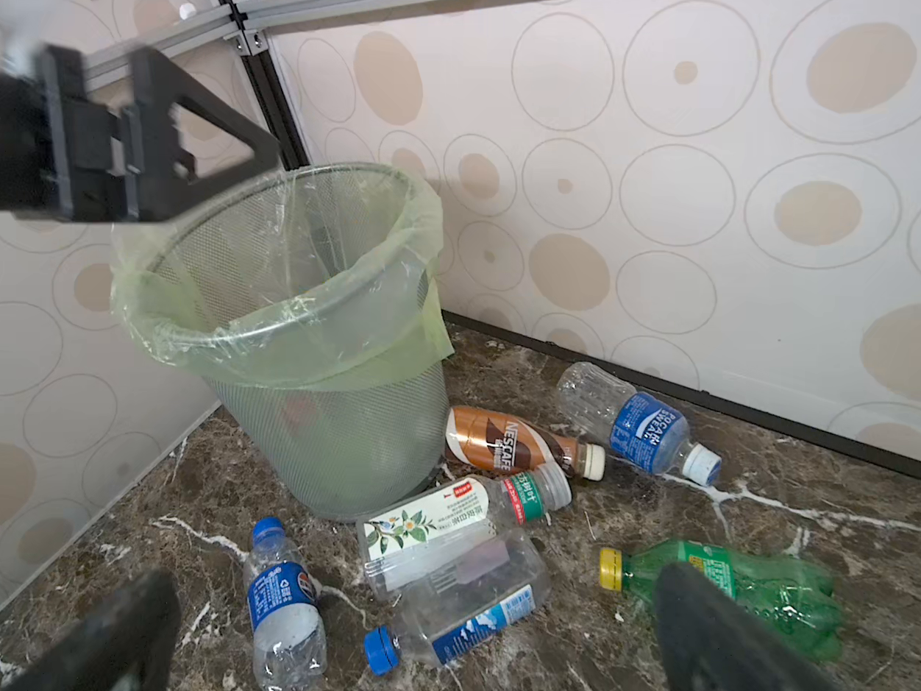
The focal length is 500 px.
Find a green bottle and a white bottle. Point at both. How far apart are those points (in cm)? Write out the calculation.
Green bottle: pixel (781, 588), depth: about 35.7 cm
White bottle: pixel (291, 647), depth: about 40.7 cm
Gap in the image plane: about 37.4 cm
Depth gap = 40.7 - 35.7 = 5.0 cm
Straight-line distance = sqrt(gap in the image plane^2 + depth gap^2) = sqrt(37.4^2 + 5.0^2) = 37.7 cm
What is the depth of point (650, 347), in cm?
60.4
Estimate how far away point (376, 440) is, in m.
0.463
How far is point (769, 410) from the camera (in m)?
0.541
